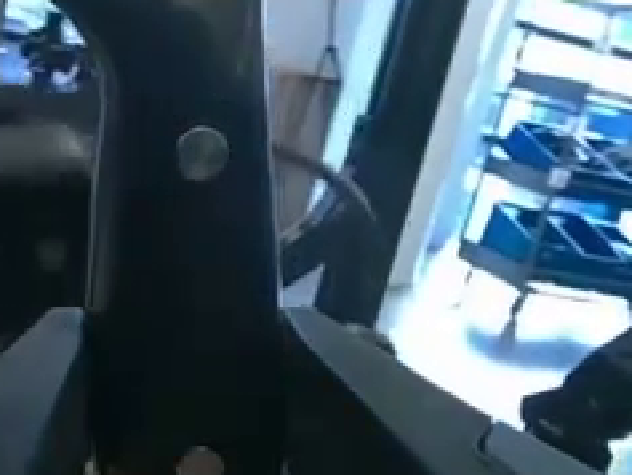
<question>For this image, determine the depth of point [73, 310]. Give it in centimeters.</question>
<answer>about 10.0 cm</answer>
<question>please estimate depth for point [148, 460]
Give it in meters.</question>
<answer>about 0.099 m</answer>
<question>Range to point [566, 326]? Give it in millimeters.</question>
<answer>about 4739 mm</answer>
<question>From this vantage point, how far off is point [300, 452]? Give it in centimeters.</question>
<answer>about 9.8 cm</answer>
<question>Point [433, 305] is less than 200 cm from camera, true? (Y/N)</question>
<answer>N</answer>
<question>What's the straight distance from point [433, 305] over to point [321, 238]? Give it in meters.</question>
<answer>about 3.985 m</answer>
